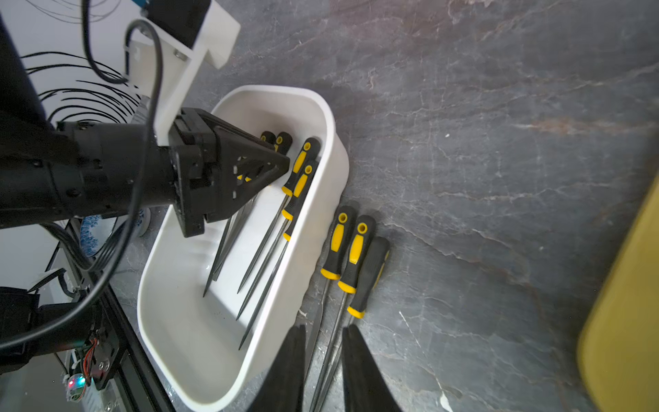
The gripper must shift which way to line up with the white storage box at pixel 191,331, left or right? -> left
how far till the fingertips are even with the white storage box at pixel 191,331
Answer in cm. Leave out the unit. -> 8.5
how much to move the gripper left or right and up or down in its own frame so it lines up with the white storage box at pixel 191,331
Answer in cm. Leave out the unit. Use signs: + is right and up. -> (-12.9, -11.3)
